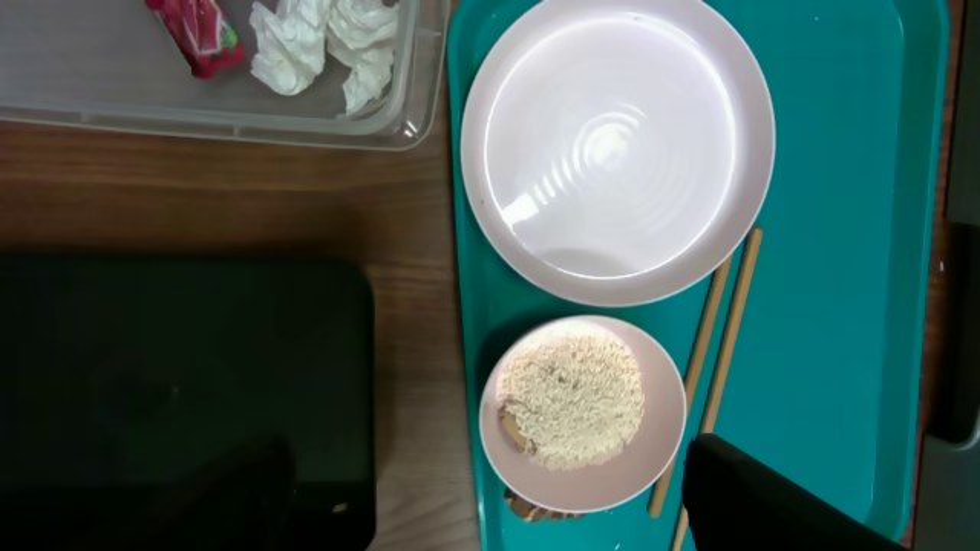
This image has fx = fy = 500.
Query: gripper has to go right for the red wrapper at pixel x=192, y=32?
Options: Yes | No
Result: No
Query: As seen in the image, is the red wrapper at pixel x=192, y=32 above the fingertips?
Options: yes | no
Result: yes
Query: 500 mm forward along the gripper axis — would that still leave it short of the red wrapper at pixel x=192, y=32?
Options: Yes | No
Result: No
